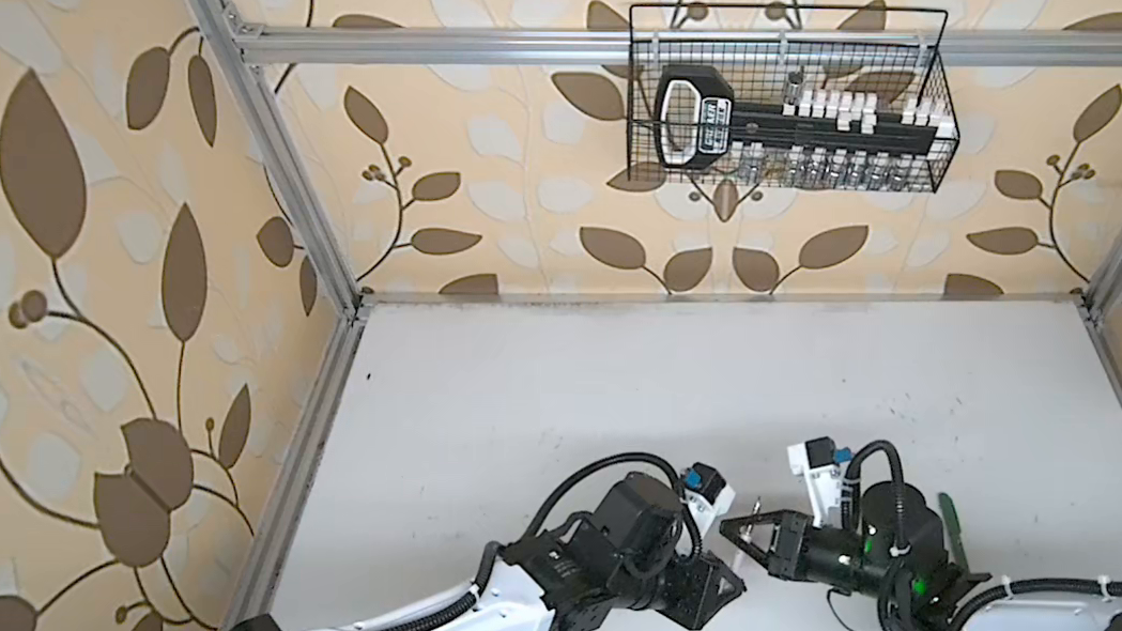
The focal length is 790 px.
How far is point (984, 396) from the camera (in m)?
1.106
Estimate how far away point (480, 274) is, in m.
1.240
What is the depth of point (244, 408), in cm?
100.8
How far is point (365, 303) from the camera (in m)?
1.268
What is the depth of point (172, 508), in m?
0.862
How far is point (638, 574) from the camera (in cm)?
67.5
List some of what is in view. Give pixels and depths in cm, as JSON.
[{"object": "black tool in basket", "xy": [698, 124], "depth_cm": 85.4}]
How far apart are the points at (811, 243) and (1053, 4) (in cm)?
42.5
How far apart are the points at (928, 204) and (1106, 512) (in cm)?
47.5
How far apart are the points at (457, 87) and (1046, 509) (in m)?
0.915
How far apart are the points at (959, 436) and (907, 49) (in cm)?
49.9
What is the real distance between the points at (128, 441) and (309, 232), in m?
0.458
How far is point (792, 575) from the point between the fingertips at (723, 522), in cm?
11.0
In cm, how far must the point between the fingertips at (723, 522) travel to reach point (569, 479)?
17.6
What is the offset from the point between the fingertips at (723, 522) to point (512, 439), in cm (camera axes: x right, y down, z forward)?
-27.1, -7.2, 22.5
